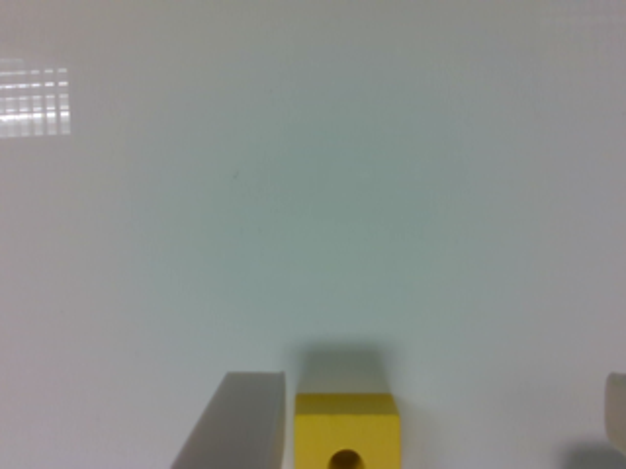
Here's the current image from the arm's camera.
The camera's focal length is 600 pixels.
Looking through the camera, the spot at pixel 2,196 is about 12.0 inches away.
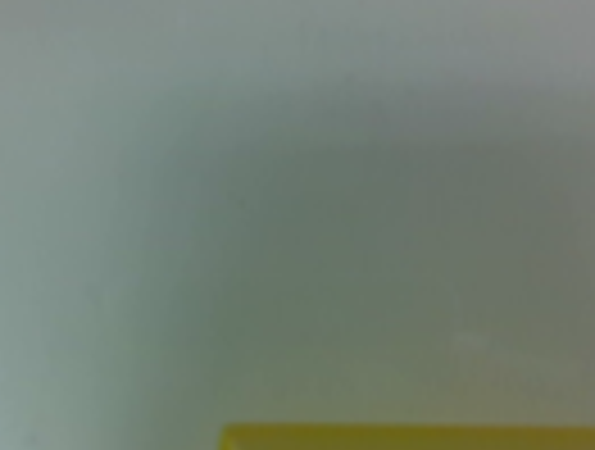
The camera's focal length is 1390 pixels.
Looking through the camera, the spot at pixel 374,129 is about 13.7 inches away.
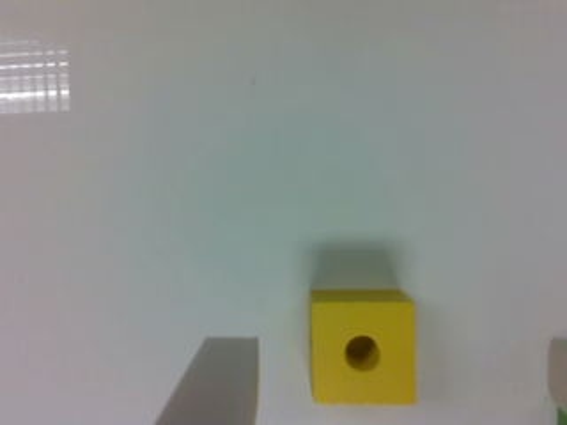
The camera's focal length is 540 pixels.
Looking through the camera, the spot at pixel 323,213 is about 11.5 inches away.
